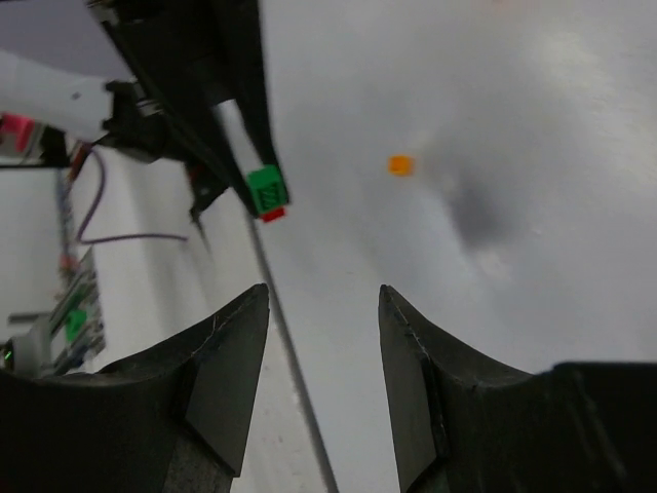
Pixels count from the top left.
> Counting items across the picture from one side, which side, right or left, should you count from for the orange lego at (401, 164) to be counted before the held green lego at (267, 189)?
Right.
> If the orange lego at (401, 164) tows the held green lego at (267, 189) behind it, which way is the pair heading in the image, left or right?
Right.
